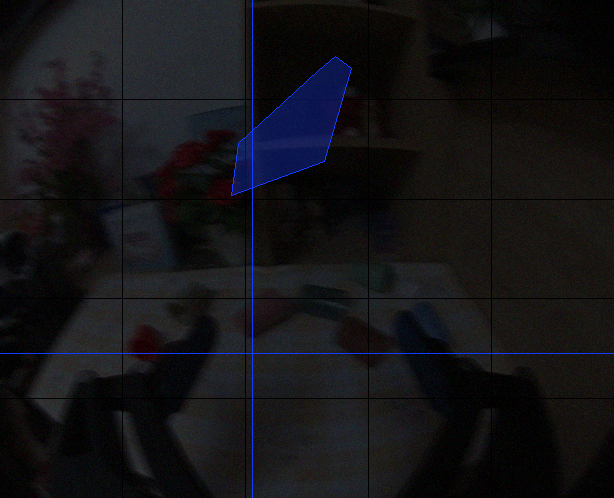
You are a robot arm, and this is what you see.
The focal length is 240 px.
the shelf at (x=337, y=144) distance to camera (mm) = 505
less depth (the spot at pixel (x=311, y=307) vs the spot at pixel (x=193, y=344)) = spot at pixel (x=193, y=344)
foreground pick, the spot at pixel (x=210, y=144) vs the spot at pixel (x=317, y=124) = spot at pixel (x=210, y=144)
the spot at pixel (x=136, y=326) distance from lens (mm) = 487
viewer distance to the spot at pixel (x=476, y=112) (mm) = 386
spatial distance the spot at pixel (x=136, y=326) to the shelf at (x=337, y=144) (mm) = 679
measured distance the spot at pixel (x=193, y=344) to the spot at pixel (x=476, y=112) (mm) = 685
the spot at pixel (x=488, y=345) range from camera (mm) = 388
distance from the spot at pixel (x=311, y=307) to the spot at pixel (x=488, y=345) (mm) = 430
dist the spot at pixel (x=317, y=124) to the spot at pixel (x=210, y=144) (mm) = 361
